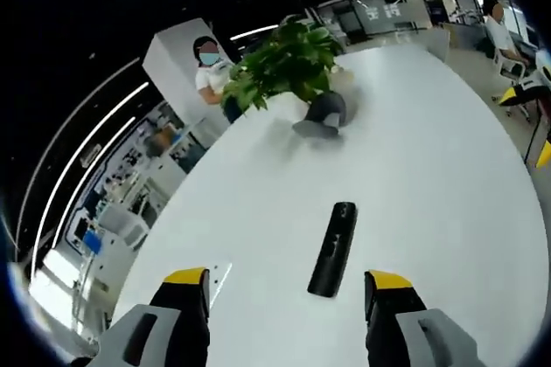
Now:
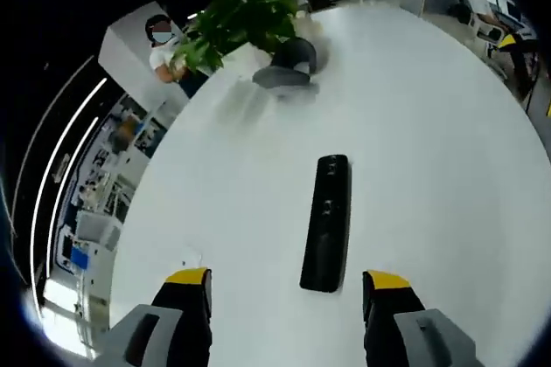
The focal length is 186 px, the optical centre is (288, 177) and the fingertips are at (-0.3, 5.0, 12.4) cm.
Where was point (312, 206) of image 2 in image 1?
[325, 237]
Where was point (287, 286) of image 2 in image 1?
[295, 291]
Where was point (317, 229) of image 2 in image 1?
[327, 251]
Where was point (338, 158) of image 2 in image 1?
[348, 205]
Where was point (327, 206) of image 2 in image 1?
[335, 238]
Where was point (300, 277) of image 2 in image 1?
[308, 284]
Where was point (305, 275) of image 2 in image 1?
[312, 283]
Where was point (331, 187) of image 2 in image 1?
[340, 225]
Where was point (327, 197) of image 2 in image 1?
[337, 231]
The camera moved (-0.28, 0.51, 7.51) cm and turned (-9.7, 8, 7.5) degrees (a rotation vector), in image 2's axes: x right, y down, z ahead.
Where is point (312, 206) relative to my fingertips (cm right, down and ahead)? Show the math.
In image 1: (325, 237)
Lens distortion: too large to triangulate
Depth ≈ 20.0 cm
Right of the camera = (x - centre x) × depth / focal length = (312 - 288) × 20.0 / 186 = 2.6 cm
Down from the camera = (y - centre y) × depth / focal length = (206 - 177) × 20.0 / 186 = 3.1 cm
Offset = (right, down, depth) - fingertips = (2.6, 3.1, 20.0) - (-0.3, 5.0, 12.4) = (2.9, -1.9, 7.6) cm
Between the fingers? no
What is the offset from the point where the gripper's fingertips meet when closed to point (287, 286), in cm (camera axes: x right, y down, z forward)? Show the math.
In image 1: (295, 291)
Lens distortion: too large to triangulate
Depth ≈ 17.5 cm
Right of the camera ≈ -0.2 cm
Down from the camera ≈ 11.6 cm
Offset = (right, down, depth) - fingertips = (-0.2, 11.6, 17.5) - (-0.3, 5.0, 12.4) = (0.1, 6.6, 5.1) cm
Between the fingers? no
